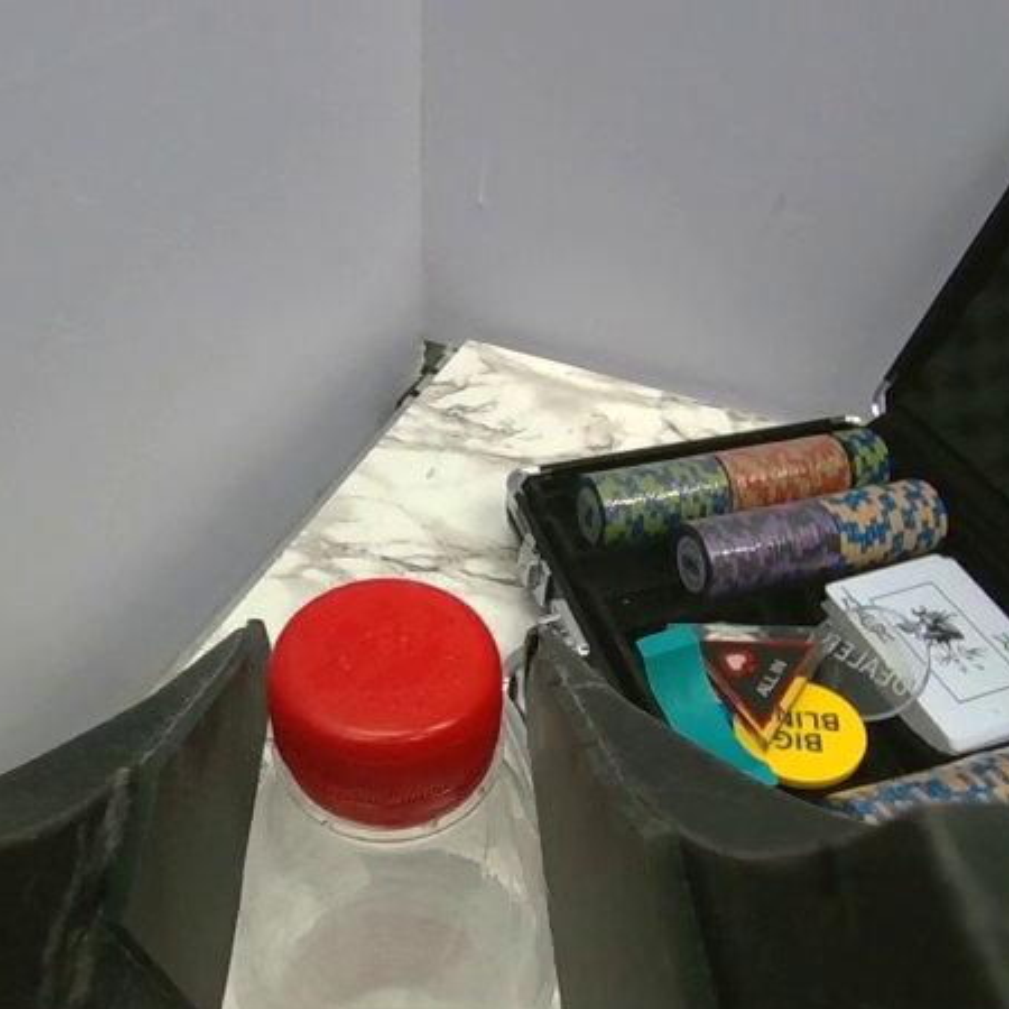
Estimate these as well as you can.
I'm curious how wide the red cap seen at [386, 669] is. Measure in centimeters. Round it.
3 cm.
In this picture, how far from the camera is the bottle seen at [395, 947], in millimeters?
146 mm.
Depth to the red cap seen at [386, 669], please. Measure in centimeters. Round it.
13 cm.
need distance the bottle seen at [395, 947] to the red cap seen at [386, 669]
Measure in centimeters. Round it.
5 cm.
